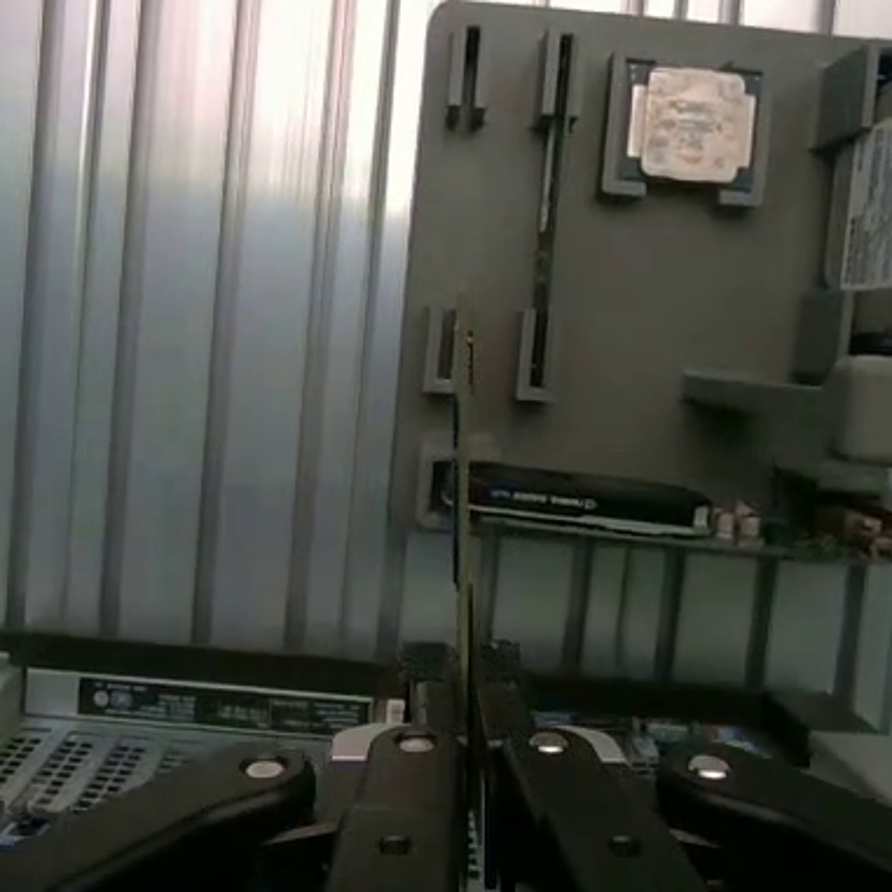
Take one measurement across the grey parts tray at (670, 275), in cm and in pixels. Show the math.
Actual span ≈ 16.2 cm
Opposite edges: (410, 259), (804, 294)
Span in pixels = √((804 − 410)² + (294 − 259)²) = 396 px
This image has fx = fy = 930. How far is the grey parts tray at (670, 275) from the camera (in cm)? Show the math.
Depth = focal length × actual span / span in pixels = 930 × 16.2 / 396 = 38.0 cm
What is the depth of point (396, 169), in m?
0.38
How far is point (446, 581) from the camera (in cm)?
38.8
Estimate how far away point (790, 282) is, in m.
0.38
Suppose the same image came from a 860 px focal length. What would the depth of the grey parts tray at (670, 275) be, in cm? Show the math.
Depth = focal length × actual span / span in pixels = 860 × 16.2 / 396 = 35.2 cm
